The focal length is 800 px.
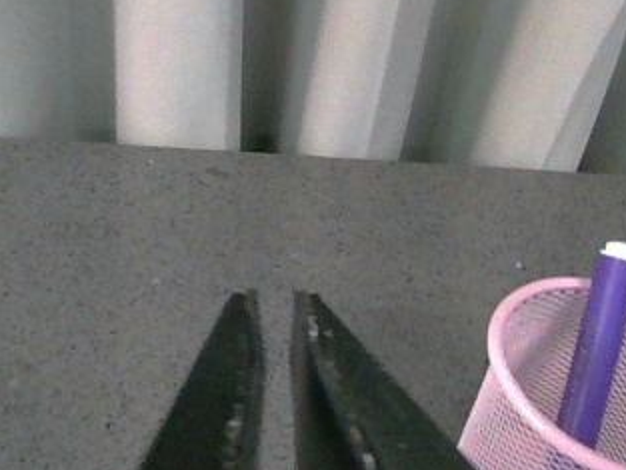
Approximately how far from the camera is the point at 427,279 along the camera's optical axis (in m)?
0.474

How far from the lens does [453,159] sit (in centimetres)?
61.5

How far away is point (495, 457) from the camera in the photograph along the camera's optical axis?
1.007 feet

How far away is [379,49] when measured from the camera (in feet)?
1.666

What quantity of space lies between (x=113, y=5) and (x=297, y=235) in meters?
0.191

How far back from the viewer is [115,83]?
53.8 centimetres

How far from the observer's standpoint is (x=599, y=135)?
2.078 ft

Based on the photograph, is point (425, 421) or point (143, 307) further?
point (143, 307)

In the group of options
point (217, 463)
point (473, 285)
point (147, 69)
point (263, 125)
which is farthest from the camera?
point (263, 125)

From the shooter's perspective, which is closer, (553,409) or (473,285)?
(553,409)

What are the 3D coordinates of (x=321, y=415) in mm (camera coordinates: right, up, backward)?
(1, -19, -87)

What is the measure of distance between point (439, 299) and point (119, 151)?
9.14 inches

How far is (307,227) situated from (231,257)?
0.058 meters

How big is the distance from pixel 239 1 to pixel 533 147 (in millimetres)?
229

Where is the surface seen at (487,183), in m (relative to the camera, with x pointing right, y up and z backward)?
(0.116, 0.037, -0.566)

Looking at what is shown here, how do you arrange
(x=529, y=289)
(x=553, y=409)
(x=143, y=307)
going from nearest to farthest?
(x=529, y=289) < (x=553, y=409) < (x=143, y=307)

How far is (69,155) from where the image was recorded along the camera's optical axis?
52.2cm

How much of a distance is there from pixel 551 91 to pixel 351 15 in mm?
143

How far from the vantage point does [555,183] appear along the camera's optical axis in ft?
1.892

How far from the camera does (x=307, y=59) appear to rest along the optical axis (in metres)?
0.535

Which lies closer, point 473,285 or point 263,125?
point 473,285

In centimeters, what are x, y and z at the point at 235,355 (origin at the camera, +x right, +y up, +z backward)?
(-0.8, -1.3, -8.5)

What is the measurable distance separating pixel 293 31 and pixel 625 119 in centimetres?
25.7
